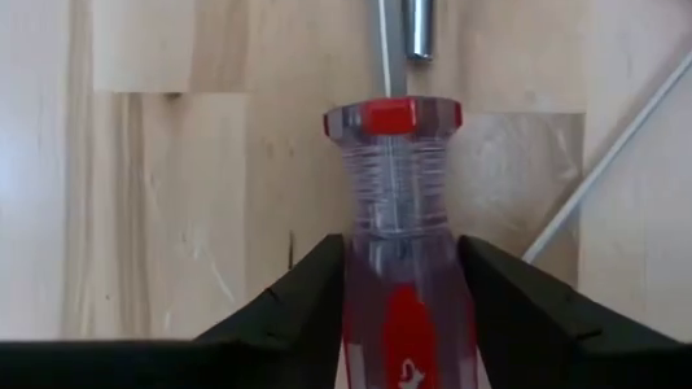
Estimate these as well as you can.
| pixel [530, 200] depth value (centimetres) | 10.0 |
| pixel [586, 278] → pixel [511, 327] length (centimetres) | 3.8 |
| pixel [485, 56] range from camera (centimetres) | 9.8 |
